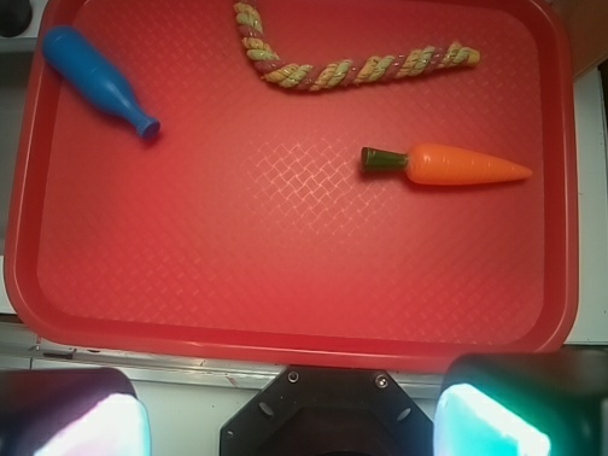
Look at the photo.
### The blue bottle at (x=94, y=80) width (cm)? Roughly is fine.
Roughly 3 cm

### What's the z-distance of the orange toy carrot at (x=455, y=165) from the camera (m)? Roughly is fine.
Roughly 0.28 m

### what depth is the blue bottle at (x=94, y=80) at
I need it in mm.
Roughly 283 mm

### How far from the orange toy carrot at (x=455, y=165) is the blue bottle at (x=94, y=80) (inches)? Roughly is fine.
Roughly 11 in

